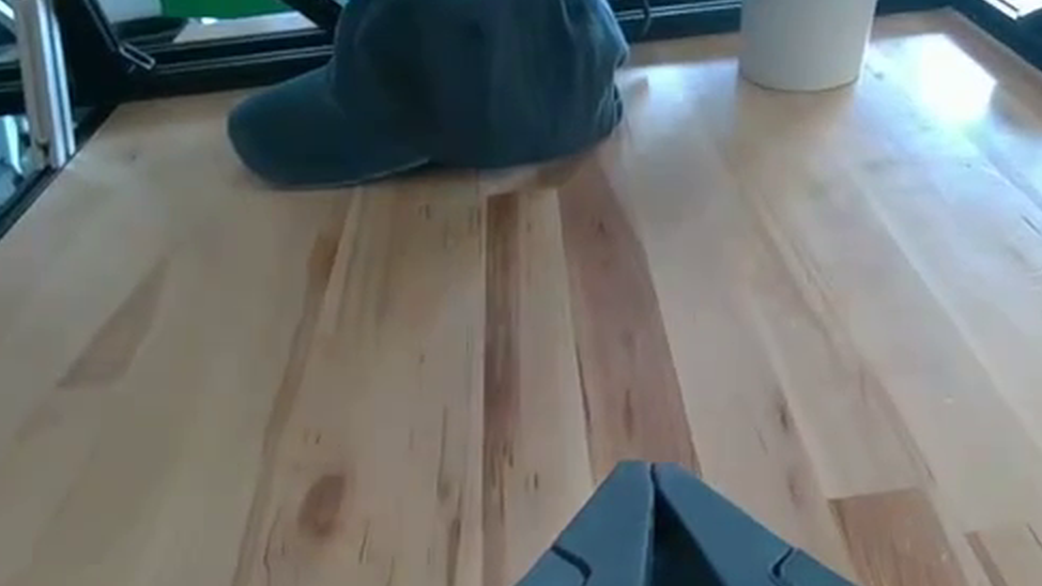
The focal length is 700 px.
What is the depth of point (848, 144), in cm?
44.0
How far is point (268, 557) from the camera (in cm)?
25.6
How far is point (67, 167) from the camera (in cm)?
48.9
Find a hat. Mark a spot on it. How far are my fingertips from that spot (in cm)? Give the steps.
Where the fingertips would meet: at (661, 490), depth ~ 10.9 cm
Hat: at (463, 82), depth ~ 39.8 cm
Ahead = object depth - fingertip depth = 39.8 - 10.9 = 28.9 cm
Right of the fingertips ~ -8.5 cm
Down from the fingertips ~ -18.5 cm
Total distance = sqrt(ahead**2 + right**2 + down**2) = sqrt(28.9**2 + (-8.5)**2 + (-18.5)**2) = 35.4 cm
